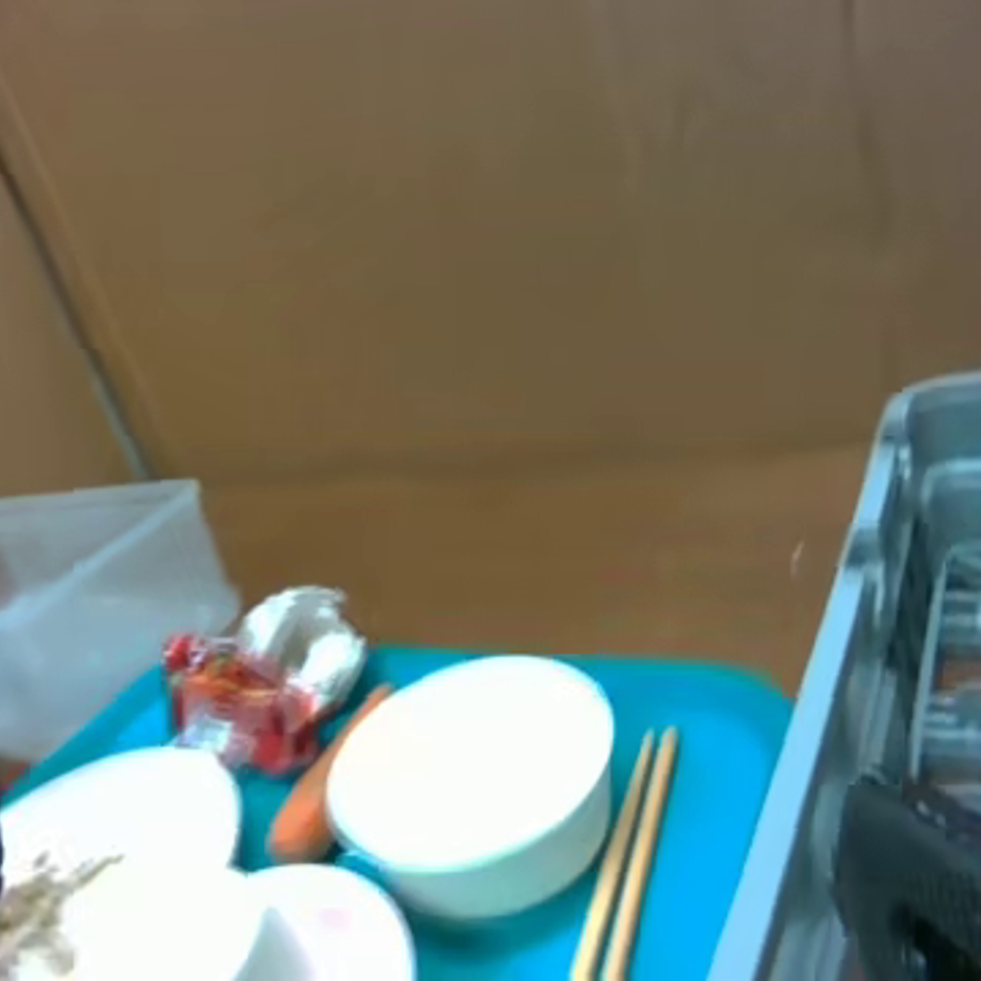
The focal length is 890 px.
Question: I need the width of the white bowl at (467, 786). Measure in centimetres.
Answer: 11.4 centimetres

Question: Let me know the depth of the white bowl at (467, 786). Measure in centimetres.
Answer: 35.7 centimetres

